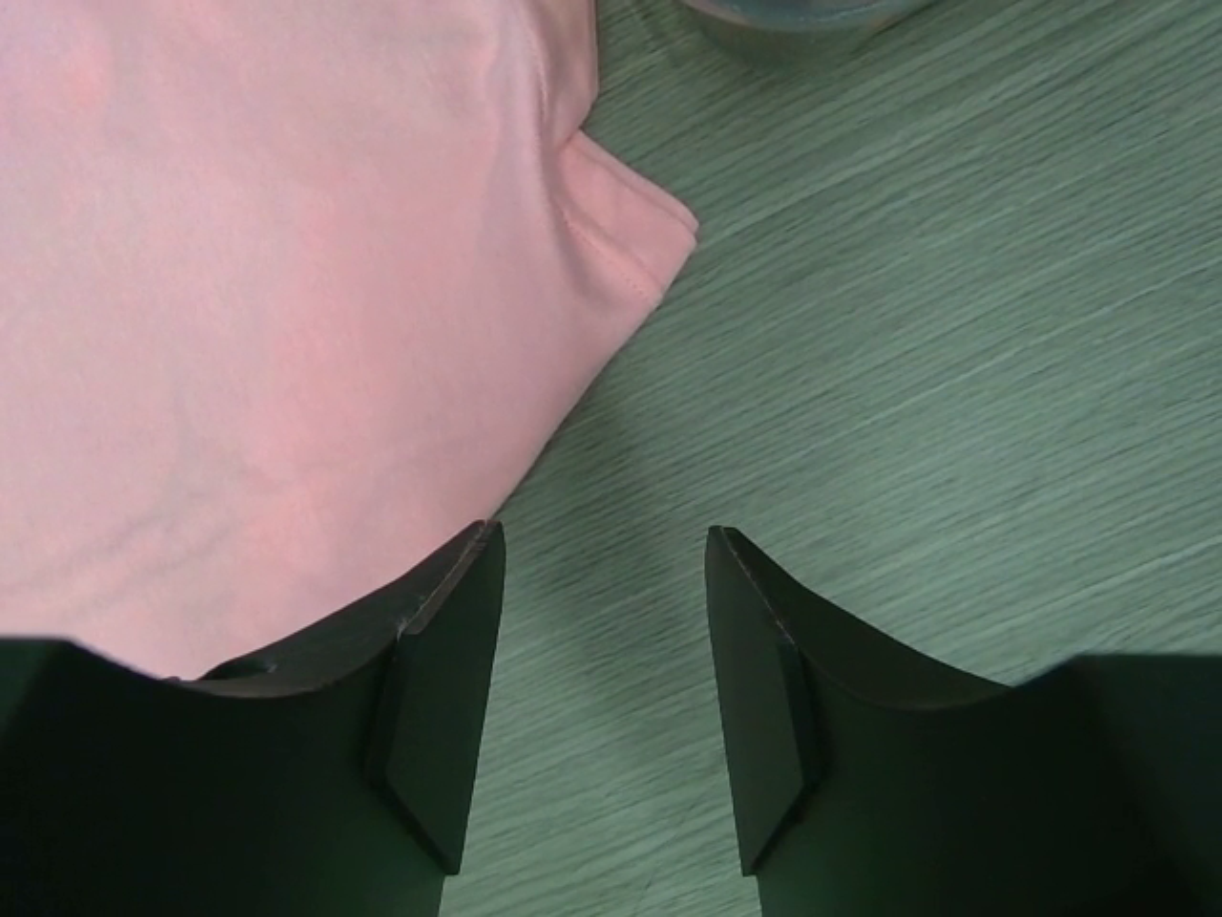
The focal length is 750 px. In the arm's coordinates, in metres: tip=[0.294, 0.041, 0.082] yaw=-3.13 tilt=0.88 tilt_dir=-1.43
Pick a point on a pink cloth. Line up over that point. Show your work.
Pink cloth: pixel (325, 256)
Going straight down, the gripper lands at: (641, 518)
Error right in the picture ≈ -0.097 m
Error up in the picture ≈ 0.077 m
Picture right, in the arm's axes = (cos(yaw), sin(yaw)) = (cos(-3.13), sin(-3.13)) = (-1.000, -0.012)
Picture up, in the arm's axes = (-sin(yaw), cos(yaw)) = (0.012, -1.000)
Move = error right * picture right + error up * picture up = -0.097 * (-1.000, -0.012) + 0.077 * (0.012, -1.000) = (0.098, -0.076) m
Goal = tip + move = (0.294, 0.041) + (0.098, -0.076) = (0.392, -0.035) m
Distance to move = sqrt(0.098^2 + (-0.076)^2) = 0.124 m
Lined up before moving (within 0.02 m)? 0.124 >= 0.02, so no
